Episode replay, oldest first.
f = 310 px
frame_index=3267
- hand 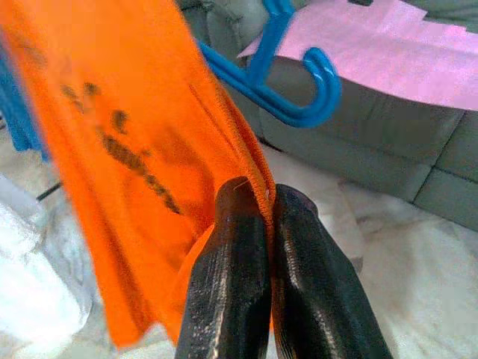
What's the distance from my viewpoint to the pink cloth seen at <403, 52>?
711 mm

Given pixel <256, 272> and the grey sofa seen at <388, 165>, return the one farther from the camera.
the grey sofa seen at <388, 165>

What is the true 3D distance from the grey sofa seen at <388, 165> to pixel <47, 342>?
1020 mm

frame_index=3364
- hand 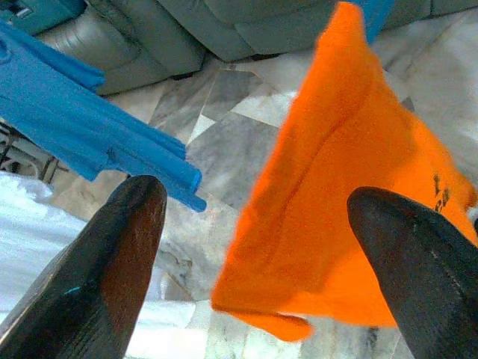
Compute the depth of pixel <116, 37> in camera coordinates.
1062 mm

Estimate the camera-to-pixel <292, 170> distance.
123 mm

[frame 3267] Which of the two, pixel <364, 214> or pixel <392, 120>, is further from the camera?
pixel <364, 214>

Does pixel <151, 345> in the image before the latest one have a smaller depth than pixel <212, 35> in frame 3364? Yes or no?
yes

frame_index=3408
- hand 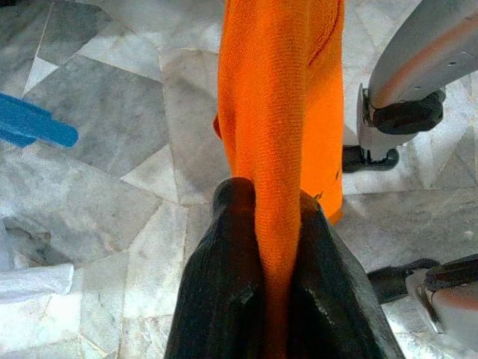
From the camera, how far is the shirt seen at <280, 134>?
64 mm

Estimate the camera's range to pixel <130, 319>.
727 mm

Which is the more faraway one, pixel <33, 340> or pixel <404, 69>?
pixel <33, 340>

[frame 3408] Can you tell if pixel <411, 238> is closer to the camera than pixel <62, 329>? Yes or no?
yes

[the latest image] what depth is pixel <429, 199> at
666 mm

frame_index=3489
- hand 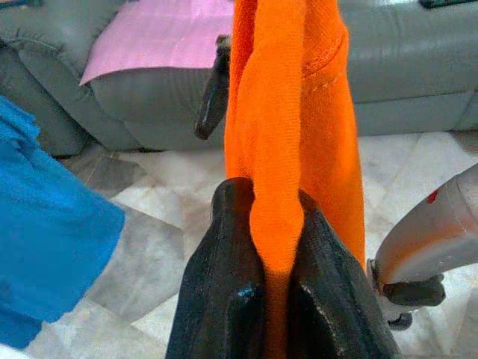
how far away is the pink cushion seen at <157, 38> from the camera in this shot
830 mm

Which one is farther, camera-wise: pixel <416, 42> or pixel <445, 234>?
pixel <416, 42>

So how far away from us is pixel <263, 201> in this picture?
63 mm

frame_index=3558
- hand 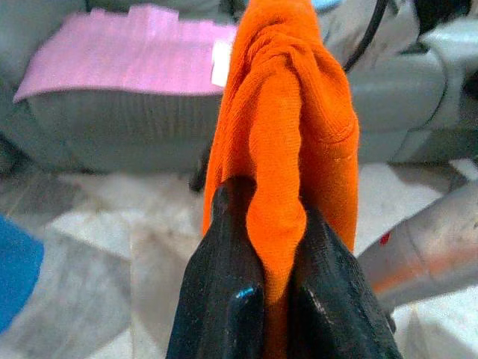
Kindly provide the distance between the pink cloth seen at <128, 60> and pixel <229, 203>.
817 mm

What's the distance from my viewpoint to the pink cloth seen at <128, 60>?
771 mm

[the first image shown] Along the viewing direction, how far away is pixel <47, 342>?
774 mm

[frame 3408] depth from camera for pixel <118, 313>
735 mm

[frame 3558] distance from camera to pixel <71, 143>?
885 mm

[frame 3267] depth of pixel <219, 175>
108 mm

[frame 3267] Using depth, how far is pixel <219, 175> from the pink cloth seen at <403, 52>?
781 mm

